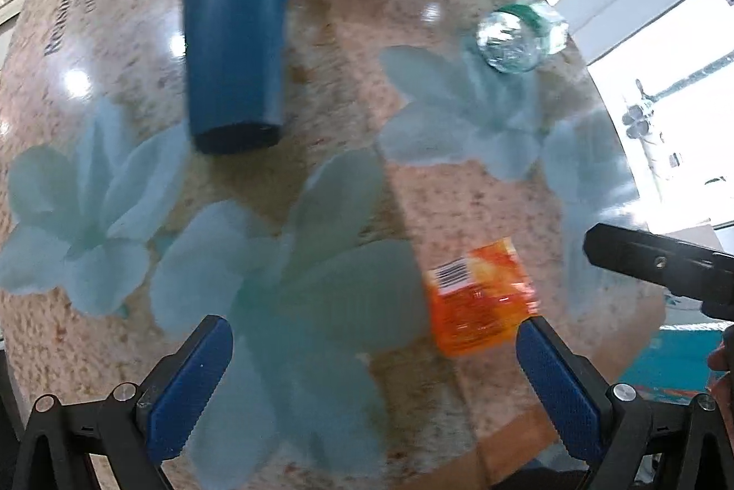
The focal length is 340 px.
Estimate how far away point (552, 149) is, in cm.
28.8
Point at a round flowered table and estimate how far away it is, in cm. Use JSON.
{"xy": [109, 85], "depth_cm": 17.7}
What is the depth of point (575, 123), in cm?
31.0
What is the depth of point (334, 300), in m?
0.203
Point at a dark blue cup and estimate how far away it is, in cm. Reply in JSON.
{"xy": [233, 52], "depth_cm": 15.2}
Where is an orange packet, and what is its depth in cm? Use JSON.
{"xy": [478, 297], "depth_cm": 17.1}
